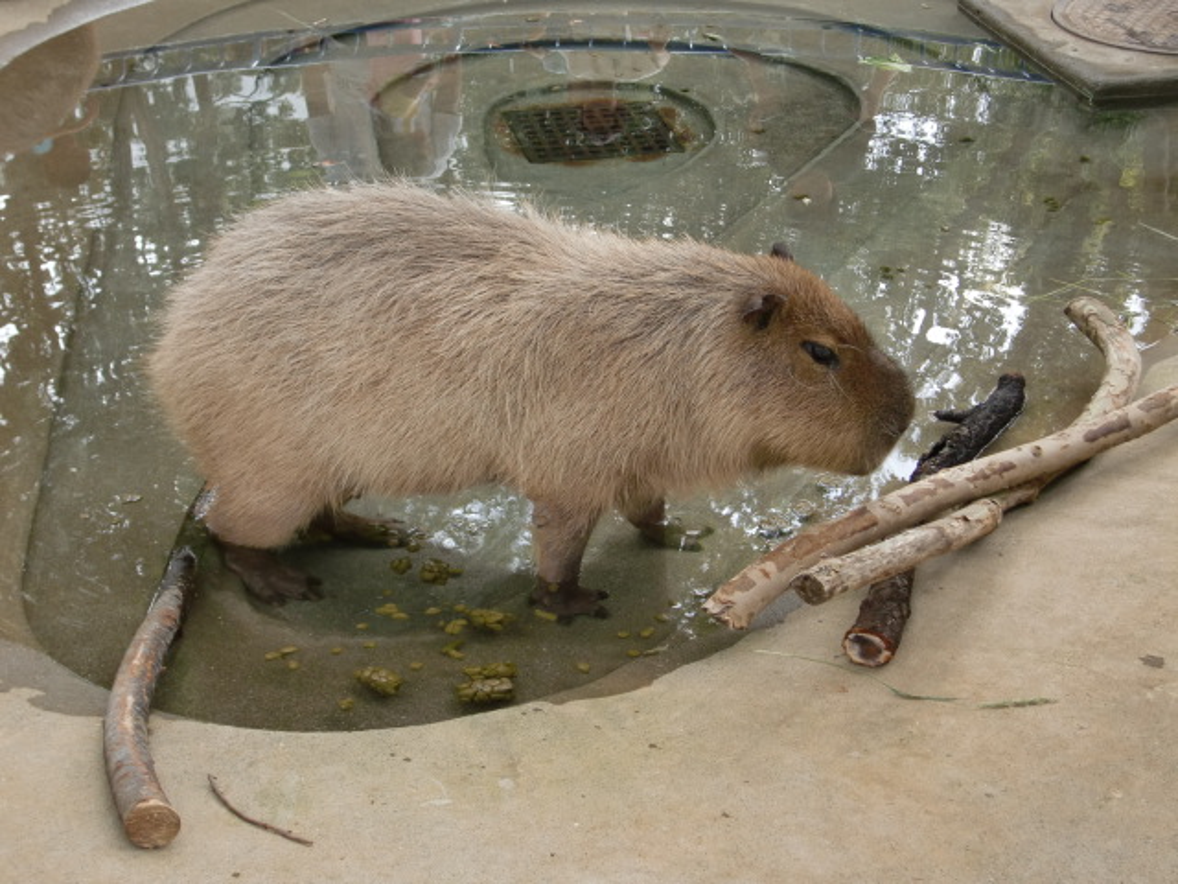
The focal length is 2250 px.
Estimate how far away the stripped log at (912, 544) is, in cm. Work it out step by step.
Opposite edges: (796, 593), (1005, 512)
True size ≈ 30.8 cm
Apparent size = sqrt((1005 - 796)^2 + (593 - 512)^2) = 224 px
Distance = focal length * true size / apparent size = 2250 * 30.8 / 224 = 309.4 cm
